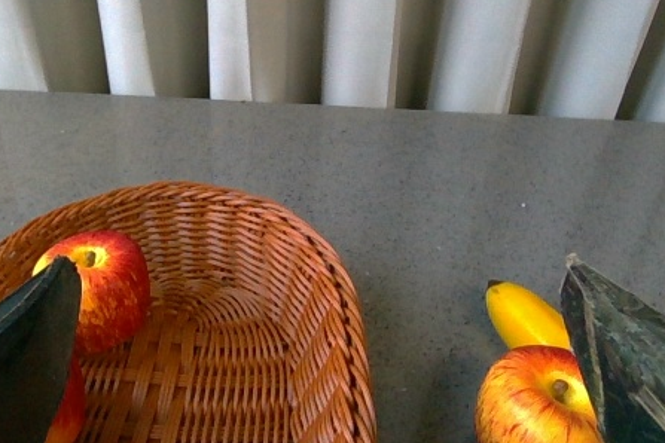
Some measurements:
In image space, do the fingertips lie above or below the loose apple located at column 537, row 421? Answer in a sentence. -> The fingertips appear above the loose apple located at column 537, row 421 in the photo.
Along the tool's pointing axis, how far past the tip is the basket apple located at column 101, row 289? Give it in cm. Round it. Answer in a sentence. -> Along the gripper's pointing direction, the basket apple located at column 101, row 289 lies ahead of the fingertips by 18 centimeters.
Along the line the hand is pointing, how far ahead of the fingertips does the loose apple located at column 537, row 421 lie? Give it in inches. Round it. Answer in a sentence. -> Counting only the direction the gripper points, the loose apple located at column 537, row 421 is ahead of the jaw tips by 4 inches.
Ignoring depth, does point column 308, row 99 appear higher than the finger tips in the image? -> Yes.
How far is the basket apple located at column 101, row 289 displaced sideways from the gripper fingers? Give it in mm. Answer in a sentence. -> The arm's lateral step to align the jaws with the basket apple located at column 101, row 289 is 99 millimeters to the left.
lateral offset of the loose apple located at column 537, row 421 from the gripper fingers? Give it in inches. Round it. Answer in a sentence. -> The left/right displacement of the loose apple located at column 537, row 421 relative to the tool tip is 5 inches to the right.
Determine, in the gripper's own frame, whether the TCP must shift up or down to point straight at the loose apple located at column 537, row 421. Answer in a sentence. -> To aim directly at the loose apple located at column 537, row 421, the end effector must shift, in its own frame, down.
